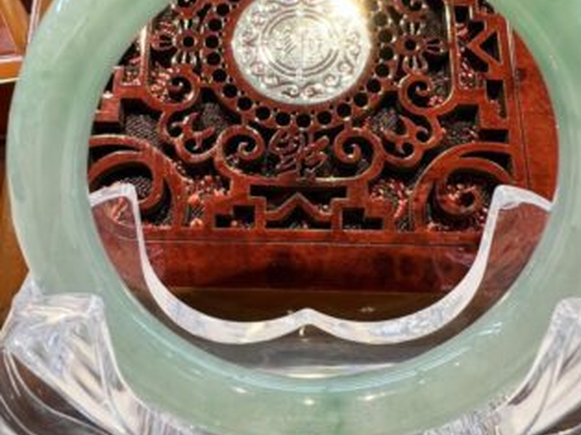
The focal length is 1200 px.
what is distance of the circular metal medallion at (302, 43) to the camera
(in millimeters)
235 millimeters
